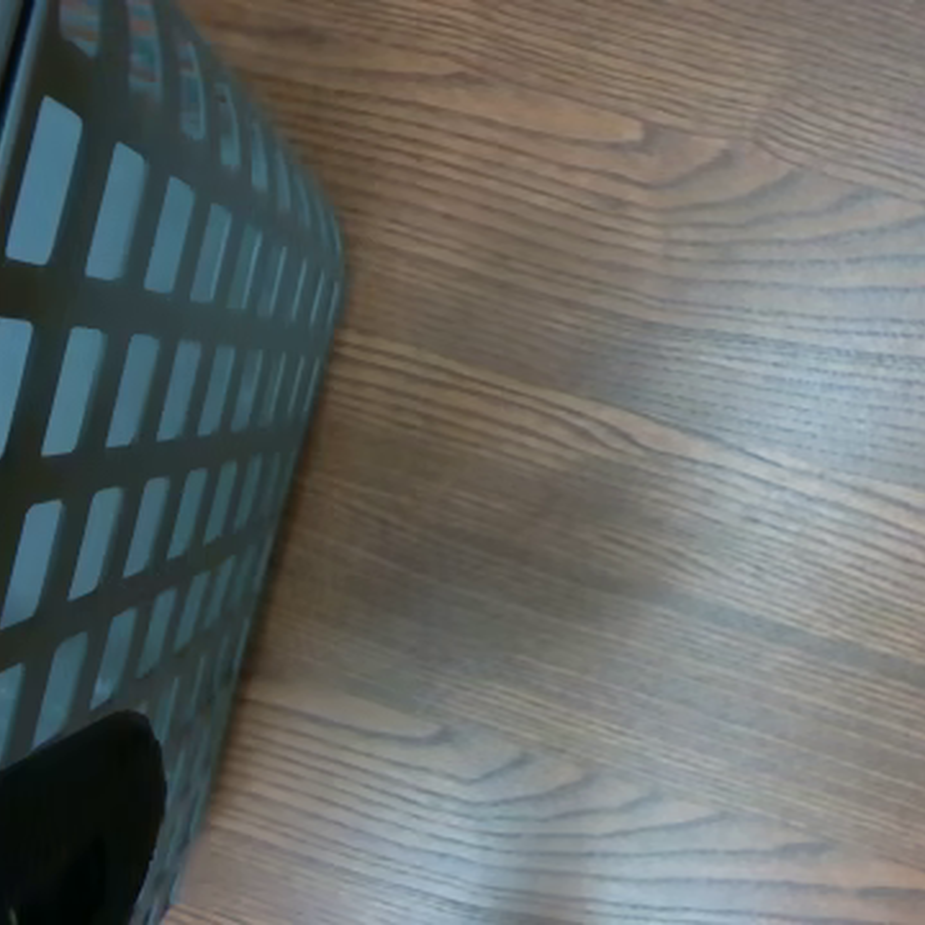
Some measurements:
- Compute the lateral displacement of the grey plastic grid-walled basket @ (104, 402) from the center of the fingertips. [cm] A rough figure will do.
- 10 centimetres left
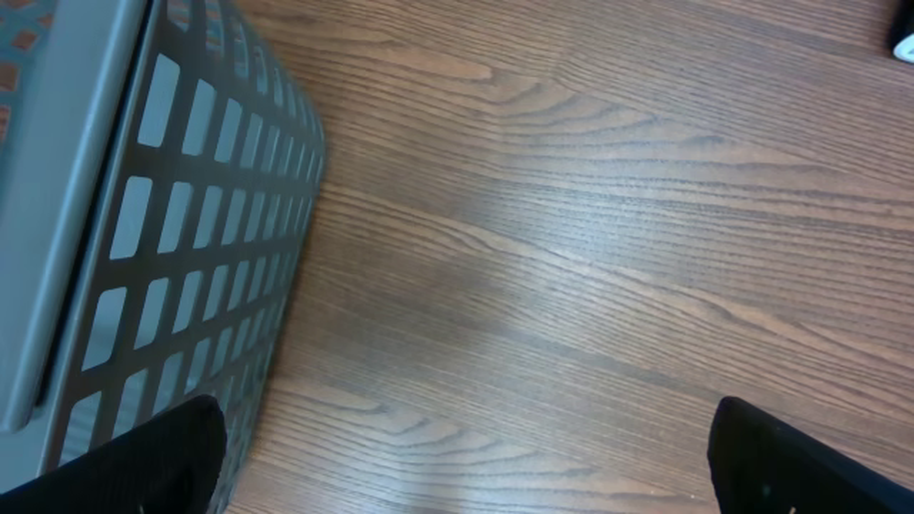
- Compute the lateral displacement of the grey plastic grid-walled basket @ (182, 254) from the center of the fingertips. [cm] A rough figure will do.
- 11 centimetres left
